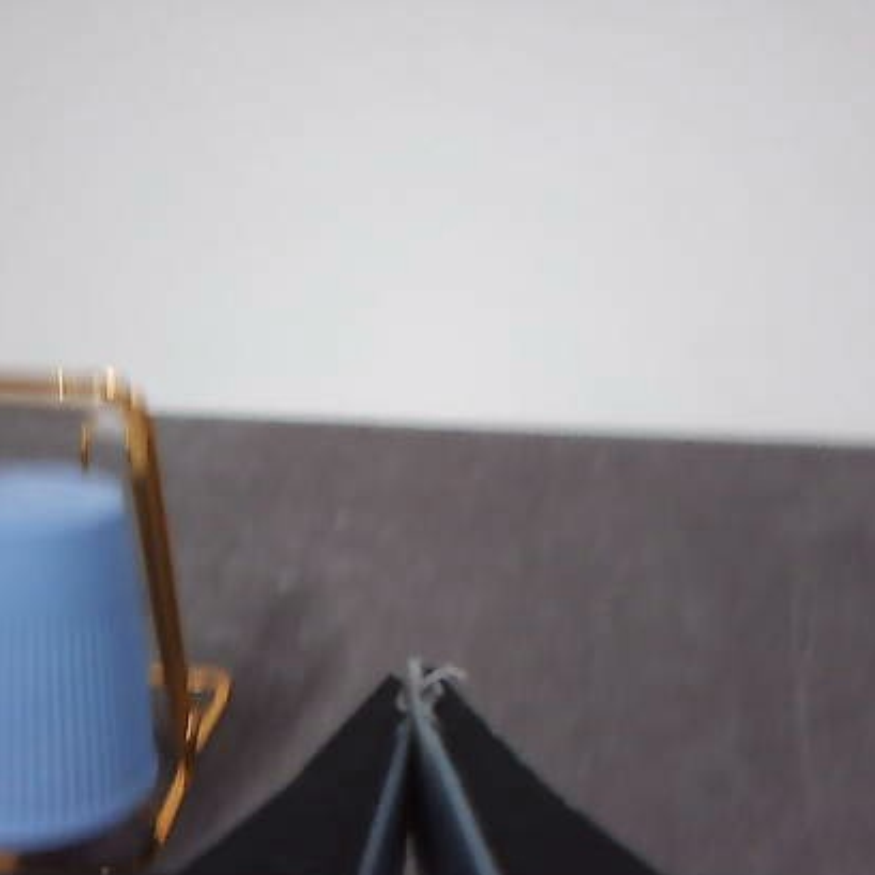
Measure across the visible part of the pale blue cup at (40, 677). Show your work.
Physical size: about 12.5 cm
Opposite edges: (25, 851), (59, 465)
Size in pixels = sqrt((59 - 25)^2 + (851 - 465)^2) = 387 px
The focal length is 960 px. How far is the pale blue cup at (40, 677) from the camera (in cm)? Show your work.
Distance from the camera = focal length * physical size / size in pixels = 960 * 12.5 / 387 = 31.0 cm
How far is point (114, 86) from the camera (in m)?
0.70
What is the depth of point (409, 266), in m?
0.74
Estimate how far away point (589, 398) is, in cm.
77.4
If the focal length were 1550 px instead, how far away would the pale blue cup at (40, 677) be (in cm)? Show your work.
Distance from the camera = focal length * physical size / size in pixels = 1550 * 12.5 / 387 = 50.1 cm
